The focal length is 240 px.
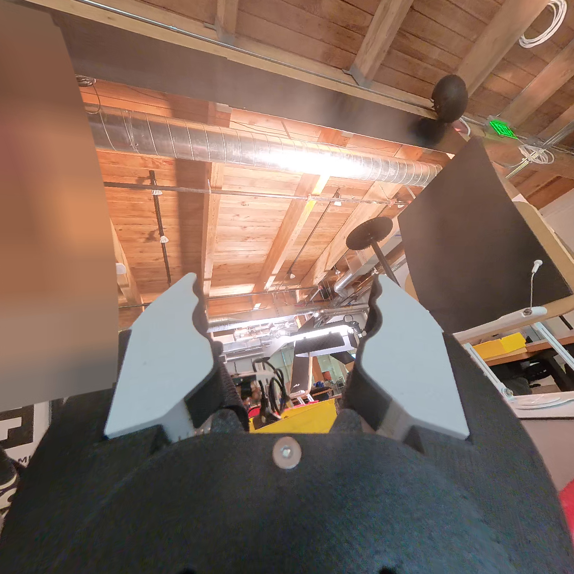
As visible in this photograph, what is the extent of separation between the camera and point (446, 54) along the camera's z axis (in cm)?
241.7

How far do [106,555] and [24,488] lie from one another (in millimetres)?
26

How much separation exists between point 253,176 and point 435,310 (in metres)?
2.95

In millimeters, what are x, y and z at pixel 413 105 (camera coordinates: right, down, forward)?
(1310, -1882, 2492)

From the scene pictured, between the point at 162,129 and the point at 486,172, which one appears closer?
the point at 486,172

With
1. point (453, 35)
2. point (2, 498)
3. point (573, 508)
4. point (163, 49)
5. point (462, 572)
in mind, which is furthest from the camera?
point (453, 35)

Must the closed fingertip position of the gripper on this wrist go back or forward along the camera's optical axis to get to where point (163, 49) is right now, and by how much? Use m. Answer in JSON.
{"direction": "forward", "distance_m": 1.260}

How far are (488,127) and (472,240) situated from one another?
3602mm

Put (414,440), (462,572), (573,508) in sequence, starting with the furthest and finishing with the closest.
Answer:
(573,508)
(414,440)
(462,572)

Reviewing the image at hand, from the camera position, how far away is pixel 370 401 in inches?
2.72

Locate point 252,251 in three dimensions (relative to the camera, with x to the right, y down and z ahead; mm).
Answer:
(-648, -671, 4521)

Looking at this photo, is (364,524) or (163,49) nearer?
(364,524)

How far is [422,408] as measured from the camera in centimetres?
6.2

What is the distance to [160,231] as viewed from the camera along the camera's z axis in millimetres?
3244

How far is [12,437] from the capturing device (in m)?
0.51

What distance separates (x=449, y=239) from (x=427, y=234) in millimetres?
77

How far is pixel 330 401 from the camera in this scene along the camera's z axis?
1.926 ft

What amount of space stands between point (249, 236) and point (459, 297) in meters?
3.79

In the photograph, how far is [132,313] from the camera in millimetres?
4687

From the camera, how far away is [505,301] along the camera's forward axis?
465mm

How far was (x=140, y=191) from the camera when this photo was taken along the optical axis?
2829mm

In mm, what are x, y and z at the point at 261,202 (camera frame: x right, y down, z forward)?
(-374, -1227, 3485)

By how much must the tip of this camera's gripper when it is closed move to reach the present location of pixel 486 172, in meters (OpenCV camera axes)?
(0.448, -0.250, 0.396)

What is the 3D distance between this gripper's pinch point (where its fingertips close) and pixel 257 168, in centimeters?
319.6

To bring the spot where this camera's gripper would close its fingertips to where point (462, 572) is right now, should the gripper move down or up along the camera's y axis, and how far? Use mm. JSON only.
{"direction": "down", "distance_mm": 52}

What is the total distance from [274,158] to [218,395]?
7.362 ft

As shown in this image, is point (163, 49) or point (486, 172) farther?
point (163, 49)
